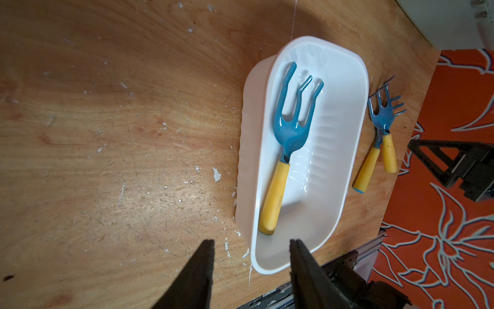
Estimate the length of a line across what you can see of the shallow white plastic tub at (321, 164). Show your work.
Actual span: about 24.1 cm
Edges: (275, 272), (315, 37)
Span in the image = sqrt((315 - 275)^2 + (272 - 37)^2) = 238 px
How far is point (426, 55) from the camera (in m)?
0.442
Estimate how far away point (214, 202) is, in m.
0.219
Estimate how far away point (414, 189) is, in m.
0.584
